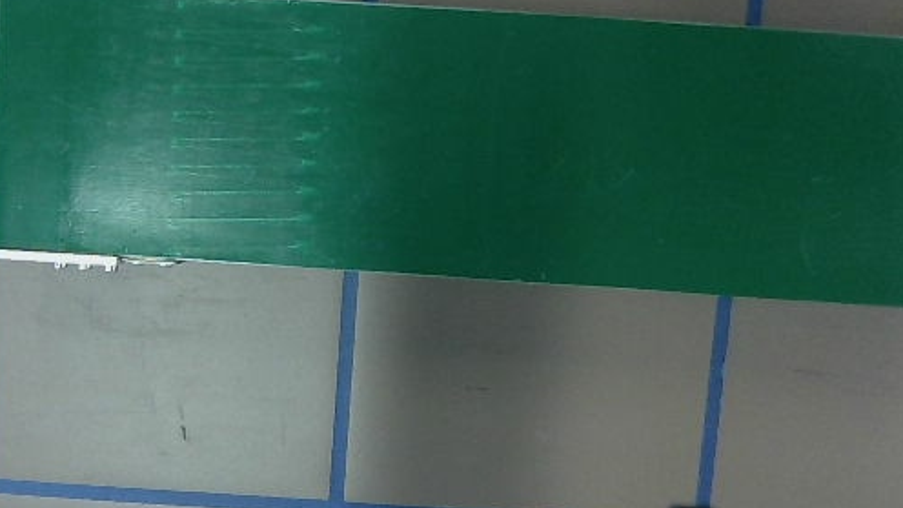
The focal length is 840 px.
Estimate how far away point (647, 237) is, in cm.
47.0
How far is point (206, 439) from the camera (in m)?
0.554
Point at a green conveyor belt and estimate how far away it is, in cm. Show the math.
Pixel: (466, 142)
Opposite edges: (444, 274), (461, 9)
Apparent size = sqrt((461 - 444)^2 + (274 - 9)^2) = 266 px
Physical size ≈ 14.7 cm
Depth = focal length * physical size / apparent size = 840 * 14.7 / 266 = 46.4 cm
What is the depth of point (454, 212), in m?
0.470
